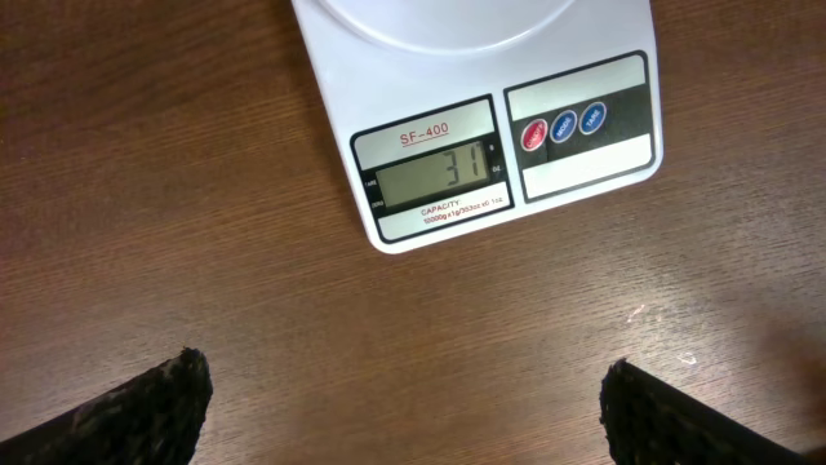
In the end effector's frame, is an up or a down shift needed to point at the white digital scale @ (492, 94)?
up
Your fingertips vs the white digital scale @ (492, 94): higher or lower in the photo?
lower
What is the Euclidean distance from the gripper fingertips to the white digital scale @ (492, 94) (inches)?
5.5 in
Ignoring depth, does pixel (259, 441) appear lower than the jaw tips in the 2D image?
yes
